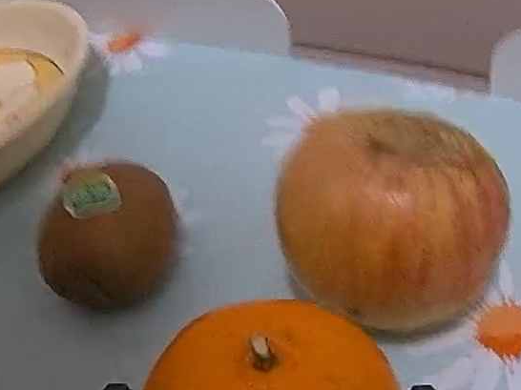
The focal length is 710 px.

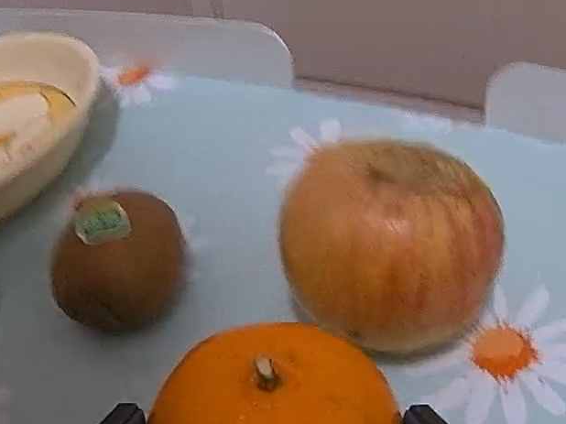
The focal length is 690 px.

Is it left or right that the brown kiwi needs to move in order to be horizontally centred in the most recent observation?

Right

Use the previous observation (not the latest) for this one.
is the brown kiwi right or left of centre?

Left

